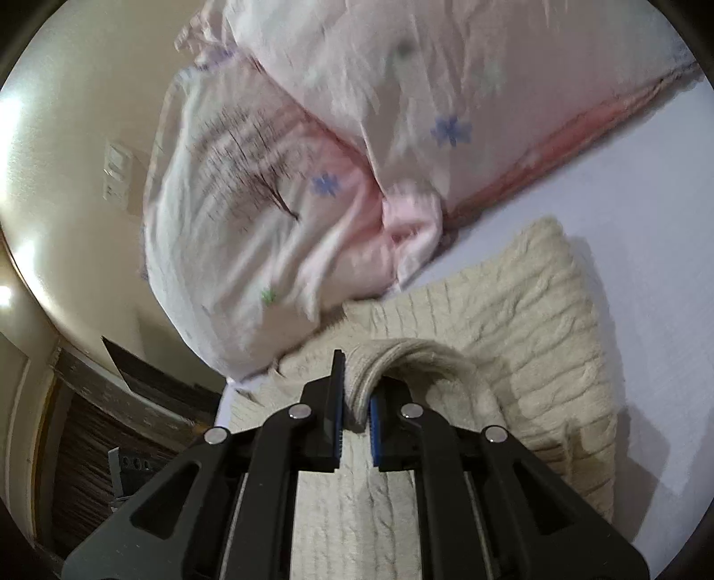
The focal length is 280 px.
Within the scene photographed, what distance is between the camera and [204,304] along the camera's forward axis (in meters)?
0.32

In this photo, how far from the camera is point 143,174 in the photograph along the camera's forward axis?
0.37 meters

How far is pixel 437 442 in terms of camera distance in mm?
62

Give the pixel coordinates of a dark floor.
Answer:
[89, 428]

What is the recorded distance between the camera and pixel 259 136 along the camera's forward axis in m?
0.21

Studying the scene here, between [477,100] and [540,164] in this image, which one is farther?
[540,164]

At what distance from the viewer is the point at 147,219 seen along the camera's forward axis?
0.30m

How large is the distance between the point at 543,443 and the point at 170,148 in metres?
0.39

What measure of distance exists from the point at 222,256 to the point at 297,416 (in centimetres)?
24.6

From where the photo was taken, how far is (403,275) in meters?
0.23

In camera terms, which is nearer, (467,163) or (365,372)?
(365,372)

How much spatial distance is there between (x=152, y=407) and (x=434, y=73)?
374.6 cm

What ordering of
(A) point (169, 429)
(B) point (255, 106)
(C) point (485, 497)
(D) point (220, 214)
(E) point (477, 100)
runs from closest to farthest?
(C) point (485, 497) < (E) point (477, 100) < (B) point (255, 106) < (D) point (220, 214) < (A) point (169, 429)

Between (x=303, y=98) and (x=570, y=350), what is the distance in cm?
24.2

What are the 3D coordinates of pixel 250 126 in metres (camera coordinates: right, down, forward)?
(-0.096, -0.151, 0.205)

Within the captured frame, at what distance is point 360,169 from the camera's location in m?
0.23

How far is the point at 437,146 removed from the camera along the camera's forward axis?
154mm

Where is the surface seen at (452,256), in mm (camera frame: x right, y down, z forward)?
(75, -28, 201)
